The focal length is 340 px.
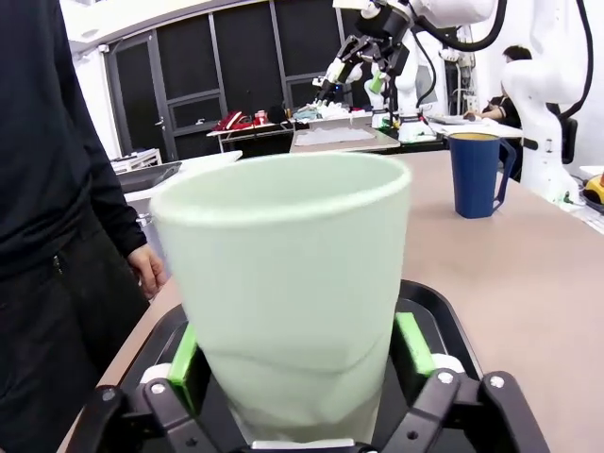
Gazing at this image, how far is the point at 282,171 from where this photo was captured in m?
0.127

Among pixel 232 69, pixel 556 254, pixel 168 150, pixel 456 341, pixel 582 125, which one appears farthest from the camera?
pixel 168 150

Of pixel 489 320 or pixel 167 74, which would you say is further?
pixel 167 74

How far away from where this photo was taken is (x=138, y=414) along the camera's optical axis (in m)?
0.086

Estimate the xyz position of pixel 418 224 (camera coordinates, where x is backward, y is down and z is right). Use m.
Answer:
(-0.467, -0.012, 0.167)

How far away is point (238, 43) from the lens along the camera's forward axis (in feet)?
13.641

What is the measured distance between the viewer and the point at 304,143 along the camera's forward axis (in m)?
1.979

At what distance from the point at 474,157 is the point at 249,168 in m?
0.395

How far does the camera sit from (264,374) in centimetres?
9.2

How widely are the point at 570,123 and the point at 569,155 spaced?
0.263 meters

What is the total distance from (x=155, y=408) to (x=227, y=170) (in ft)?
0.273

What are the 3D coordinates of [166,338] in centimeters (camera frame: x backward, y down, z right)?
(-29.0, 9.8, -12.5)

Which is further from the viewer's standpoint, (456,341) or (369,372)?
(456,341)

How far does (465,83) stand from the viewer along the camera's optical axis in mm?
4115

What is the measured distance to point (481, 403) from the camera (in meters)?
0.086

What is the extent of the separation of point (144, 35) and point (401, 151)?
14.342 ft

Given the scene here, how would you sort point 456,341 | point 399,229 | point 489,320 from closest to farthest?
point 399,229 → point 456,341 → point 489,320

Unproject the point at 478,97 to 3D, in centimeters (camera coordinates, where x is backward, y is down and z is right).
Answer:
(-399.8, -185.2, 243.7)

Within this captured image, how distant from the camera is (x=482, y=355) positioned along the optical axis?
222mm

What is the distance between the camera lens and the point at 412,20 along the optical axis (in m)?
0.526

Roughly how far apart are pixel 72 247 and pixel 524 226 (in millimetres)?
578

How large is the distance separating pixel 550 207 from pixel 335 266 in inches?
21.89

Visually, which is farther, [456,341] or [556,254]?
[556,254]
